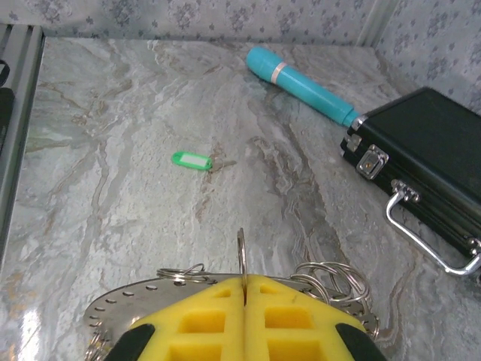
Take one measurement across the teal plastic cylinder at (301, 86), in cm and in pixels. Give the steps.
True size ≈ 3.6 cm
Edges: (295, 96), (308, 77)
Apparent size = √((308 - 295)² + (96 - 77)²) = 23 px
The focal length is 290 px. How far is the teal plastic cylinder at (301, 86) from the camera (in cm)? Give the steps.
Depth = focal length · true size / apparent size = 290 · 3.6 / 23 = 45.4 cm
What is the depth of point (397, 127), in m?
0.36
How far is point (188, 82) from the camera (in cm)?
47.1
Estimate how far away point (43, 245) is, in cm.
25.2
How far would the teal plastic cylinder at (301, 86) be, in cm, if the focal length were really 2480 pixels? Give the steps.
Depth = focal length · true size / apparent size = 2480 · 3.6 / 23 = 388.2 cm
